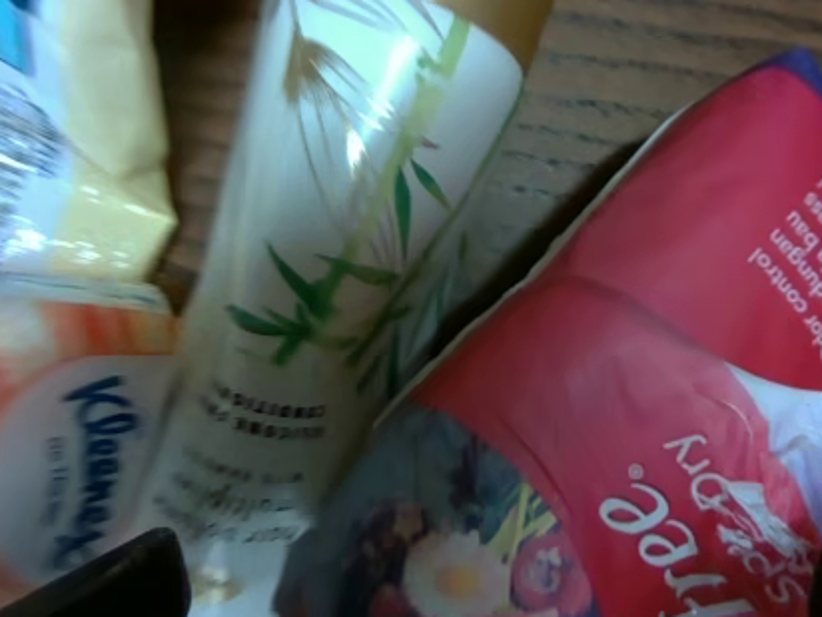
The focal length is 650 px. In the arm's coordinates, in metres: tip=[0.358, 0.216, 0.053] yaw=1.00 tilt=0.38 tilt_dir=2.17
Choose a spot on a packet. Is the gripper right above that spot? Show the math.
Packet: pixel (743, 388)
Going straight down, the gripper lands at: (493, 566)
Offset right in the picture ≈ 0.039 m
Offset up in the picture ≈ 0.025 m
Picture right, in the arm's axes = (cos(yaw), sin(yaw)) = (cos(1.00), sin(1.00)) = (0.540, 0.841)
Picture up, in the arm's axes = (-sin(yaw), cos(yaw)) = (-0.841, 0.540)
Move = offset right × picture right + offset up × picture up = 0.039 × (0.540, 0.841) + 0.025 × (-0.841, 0.540) = (0.000, 0.046) m
Goal = tip + move = (0.358, 0.216) + (0.000, 0.046) = (0.358, 0.262) m
Length of the move = √(0.000² + 0.046²) = 0.046 m
Lined up (within 0.02 m)? 0.046 ≥ 0.02, so no
